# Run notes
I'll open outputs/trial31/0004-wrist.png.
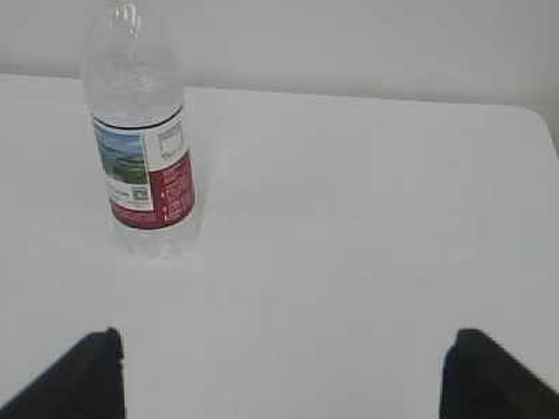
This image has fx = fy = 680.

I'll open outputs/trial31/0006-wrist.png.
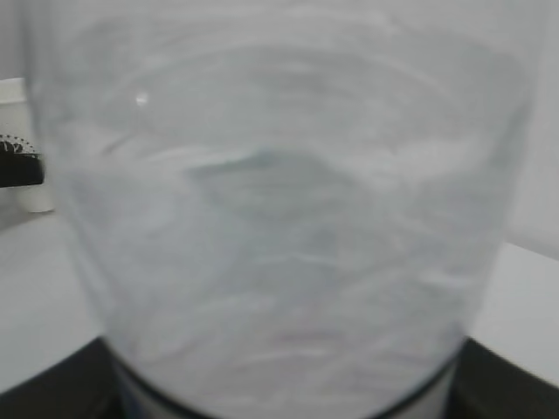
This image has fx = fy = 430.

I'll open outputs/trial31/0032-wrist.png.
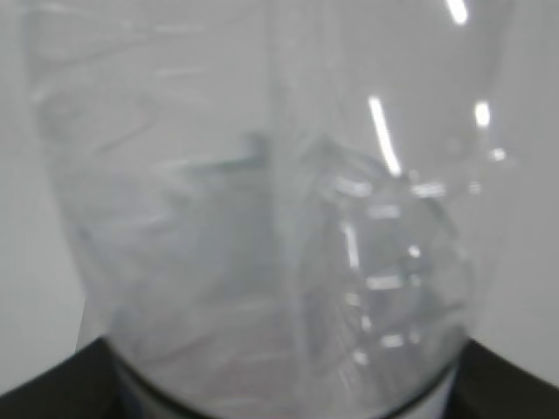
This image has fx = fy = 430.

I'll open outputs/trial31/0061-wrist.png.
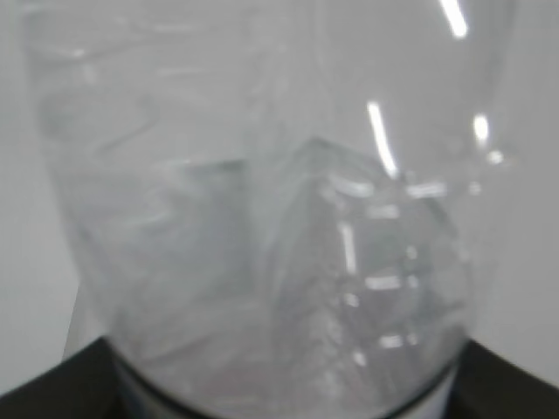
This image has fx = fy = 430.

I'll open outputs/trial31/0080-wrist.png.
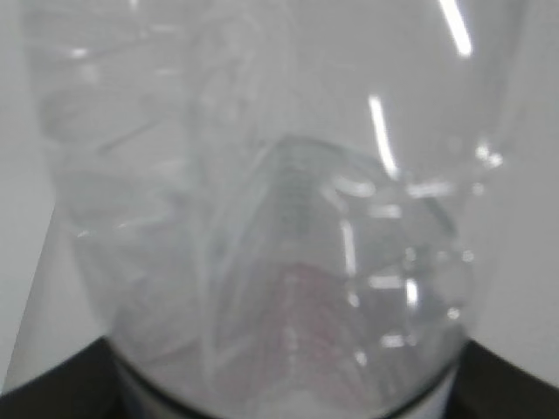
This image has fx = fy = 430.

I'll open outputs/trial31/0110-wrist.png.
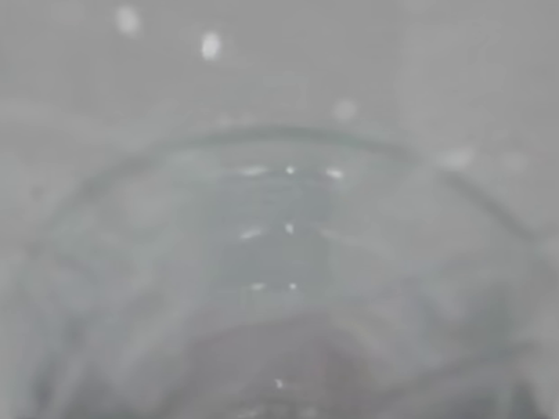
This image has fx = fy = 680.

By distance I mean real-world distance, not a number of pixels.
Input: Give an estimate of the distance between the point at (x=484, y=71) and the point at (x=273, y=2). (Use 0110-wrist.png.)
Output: Approximately 7.7 centimetres
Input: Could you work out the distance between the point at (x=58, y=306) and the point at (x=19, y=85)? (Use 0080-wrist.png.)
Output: Approximately 20.8 centimetres
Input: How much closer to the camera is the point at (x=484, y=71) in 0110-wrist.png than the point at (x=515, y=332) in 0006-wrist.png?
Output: 10.2 centimetres
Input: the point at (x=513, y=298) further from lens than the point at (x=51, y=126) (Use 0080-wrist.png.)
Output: No
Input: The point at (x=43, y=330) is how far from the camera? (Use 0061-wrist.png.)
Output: Approximately 39.0 centimetres
